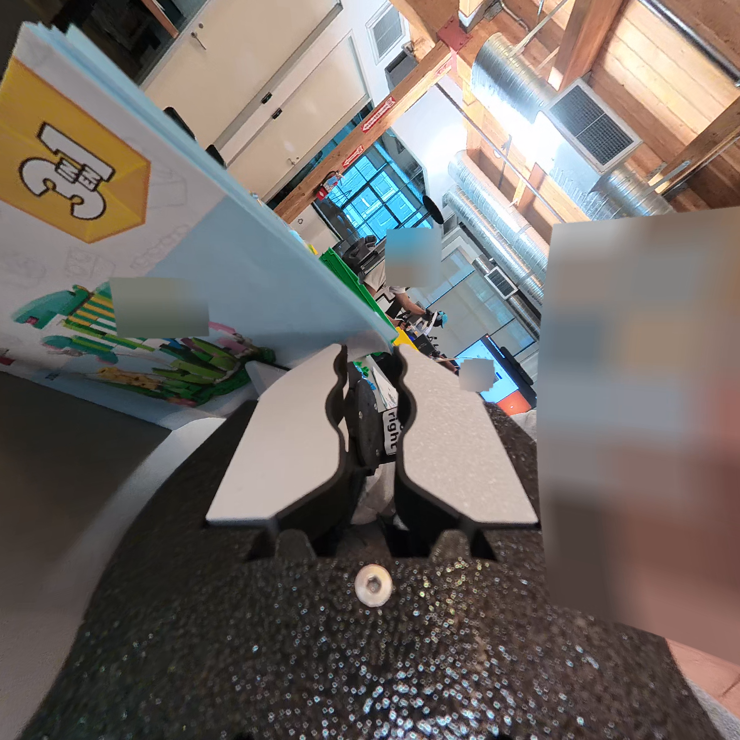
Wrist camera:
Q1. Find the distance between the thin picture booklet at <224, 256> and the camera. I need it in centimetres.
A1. 10.1 cm

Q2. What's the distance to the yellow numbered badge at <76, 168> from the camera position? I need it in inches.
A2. 3.0 in

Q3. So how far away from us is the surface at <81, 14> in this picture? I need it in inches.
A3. 51.4 in

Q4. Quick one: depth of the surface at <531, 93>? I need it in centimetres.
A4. 248.0 cm

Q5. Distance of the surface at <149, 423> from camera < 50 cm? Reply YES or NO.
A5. YES

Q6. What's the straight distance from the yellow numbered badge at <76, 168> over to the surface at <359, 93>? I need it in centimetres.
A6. 598.4 cm

